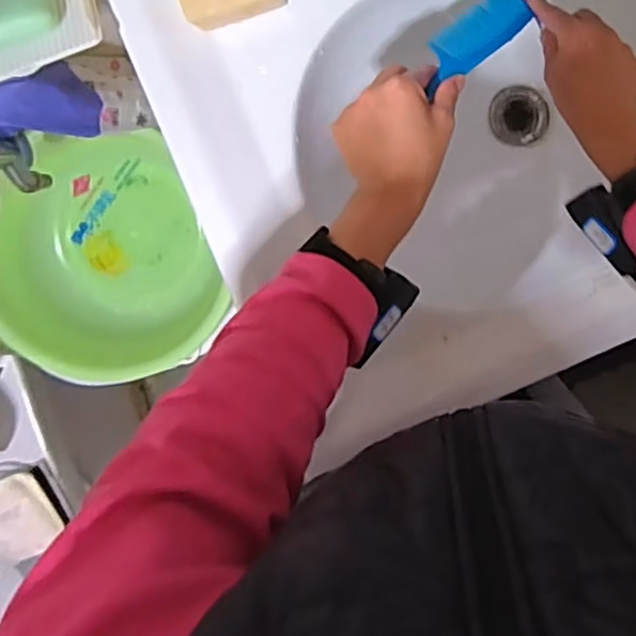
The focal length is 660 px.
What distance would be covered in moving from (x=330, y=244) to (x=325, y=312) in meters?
0.043

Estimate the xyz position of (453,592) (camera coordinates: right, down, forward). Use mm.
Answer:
(52, 93, 259)

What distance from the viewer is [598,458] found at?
0.907ft

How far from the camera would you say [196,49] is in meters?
0.537

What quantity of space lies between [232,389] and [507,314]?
0.268 m

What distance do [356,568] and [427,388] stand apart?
0.307 meters

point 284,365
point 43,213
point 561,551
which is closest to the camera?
point 561,551

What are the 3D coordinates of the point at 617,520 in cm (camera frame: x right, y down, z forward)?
(11.3, 7.4, 25.4)

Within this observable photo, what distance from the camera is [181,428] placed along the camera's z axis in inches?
14.60

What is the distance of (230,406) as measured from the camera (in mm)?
383

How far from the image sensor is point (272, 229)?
1.827 feet

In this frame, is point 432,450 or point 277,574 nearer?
point 277,574

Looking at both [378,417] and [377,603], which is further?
[378,417]

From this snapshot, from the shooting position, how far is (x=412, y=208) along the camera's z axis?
0.446m

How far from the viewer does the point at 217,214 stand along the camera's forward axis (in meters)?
0.553

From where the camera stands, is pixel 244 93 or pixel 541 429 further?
pixel 244 93

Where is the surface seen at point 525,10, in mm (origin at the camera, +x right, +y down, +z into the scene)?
(173, -256, 493)

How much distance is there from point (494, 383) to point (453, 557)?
0.968 feet

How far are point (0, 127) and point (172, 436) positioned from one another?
0.436 m

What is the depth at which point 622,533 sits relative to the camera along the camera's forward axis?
24.9 centimetres

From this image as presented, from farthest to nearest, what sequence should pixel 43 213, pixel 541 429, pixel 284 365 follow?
pixel 43 213, pixel 284 365, pixel 541 429

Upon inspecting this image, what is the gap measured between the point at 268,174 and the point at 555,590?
393 millimetres

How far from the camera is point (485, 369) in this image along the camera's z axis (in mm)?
554
